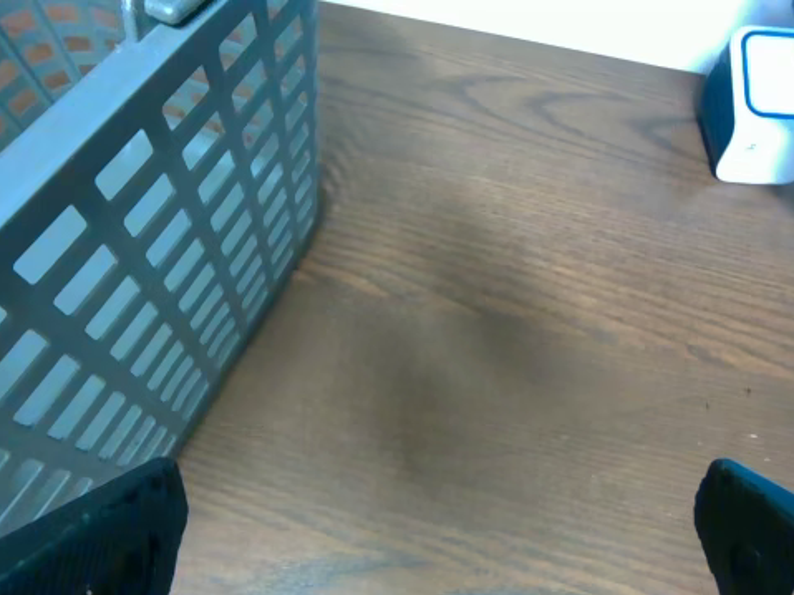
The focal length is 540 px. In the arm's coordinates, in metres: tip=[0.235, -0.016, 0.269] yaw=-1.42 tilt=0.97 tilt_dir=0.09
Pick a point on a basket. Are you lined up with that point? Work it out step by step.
Basket: at (110, 201)
Where the gripper would land if it went straight down: (393, 567)
Gap right in the picture ≈ -0.108 m
Gap up in the picture ≈ 0.101 m
Picture right, in the arm's axes = (cos(yaw), sin(yaw)) = (cos(-1.42), sin(-1.42)) = (0.150, -0.989)
Picture up, in the arm's axes = (-sin(yaw), cos(yaw)) = (0.989, 0.150)
Move = gap right · picture right + gap up · picture up = -0.108 · (0.150, -0.989) + 0.101 · (0.989, 0.150) = (0.084, 0.122) m
Target = tip + move = (0.235, -0.016) + (0.084, 0.122) = (0.319, 0.106) m
Distance to move = √(0.084² + 0.122²) = 0.148 m
Lined up (within 0.02 m)? 0.148 ≥ 0.02, so no
